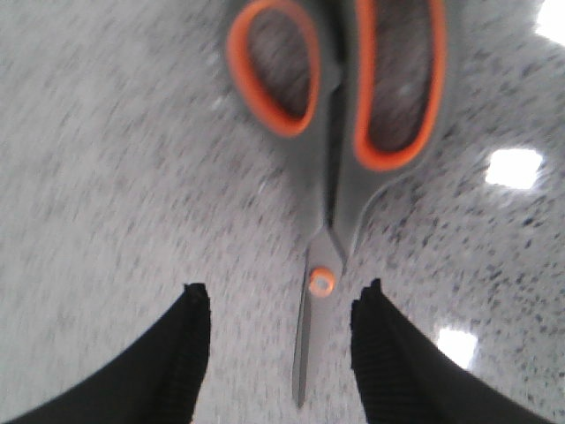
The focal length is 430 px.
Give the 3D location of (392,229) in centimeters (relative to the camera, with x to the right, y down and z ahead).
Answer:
(4.2, 1.3, 16.8)

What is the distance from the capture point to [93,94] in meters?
0.186

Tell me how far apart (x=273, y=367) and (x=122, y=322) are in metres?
0.088

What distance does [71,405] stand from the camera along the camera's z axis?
0.063m

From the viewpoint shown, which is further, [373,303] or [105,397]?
[373,303]

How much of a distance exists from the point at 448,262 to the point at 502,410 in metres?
0.103

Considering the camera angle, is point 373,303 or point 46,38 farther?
point 46,38

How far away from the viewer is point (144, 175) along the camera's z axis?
0.640 feet

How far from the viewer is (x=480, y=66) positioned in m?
0.135

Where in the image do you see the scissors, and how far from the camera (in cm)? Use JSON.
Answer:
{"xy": [340, 133], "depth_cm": 15.0}

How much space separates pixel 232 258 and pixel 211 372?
7.7cm

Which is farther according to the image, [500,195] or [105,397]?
[500,195]

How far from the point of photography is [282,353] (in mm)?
213

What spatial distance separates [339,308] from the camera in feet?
0.625

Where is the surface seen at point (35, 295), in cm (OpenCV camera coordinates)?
(-14.5, 5.9, 25.7)

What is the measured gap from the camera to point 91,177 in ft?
0.675

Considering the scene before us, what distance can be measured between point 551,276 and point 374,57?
99 millimetres

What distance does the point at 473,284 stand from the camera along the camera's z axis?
16.5cm
